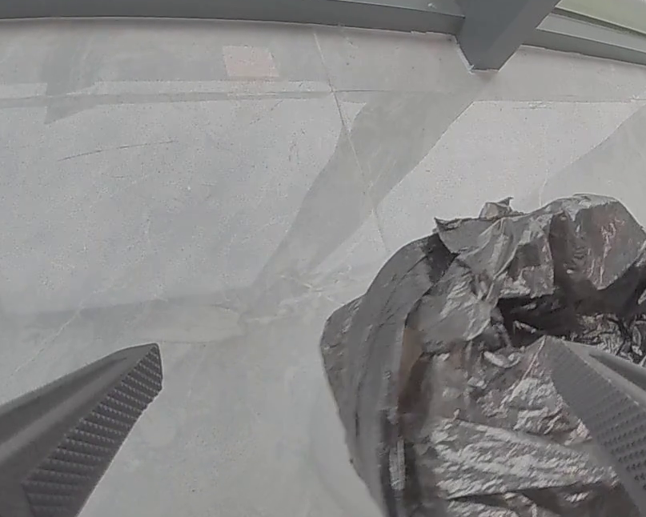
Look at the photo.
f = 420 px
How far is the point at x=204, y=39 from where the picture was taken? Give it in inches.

17.7 inches, roughly.

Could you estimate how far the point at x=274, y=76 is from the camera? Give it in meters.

Maybe 0.467 meters.

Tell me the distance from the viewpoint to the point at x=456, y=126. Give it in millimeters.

Somewhere near 546 millimeters.

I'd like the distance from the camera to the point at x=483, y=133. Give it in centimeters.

Its depth is about 56.2 centimeters.

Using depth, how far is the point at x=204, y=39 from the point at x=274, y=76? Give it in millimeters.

About 101 millimeters.

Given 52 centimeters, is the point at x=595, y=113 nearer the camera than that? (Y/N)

N

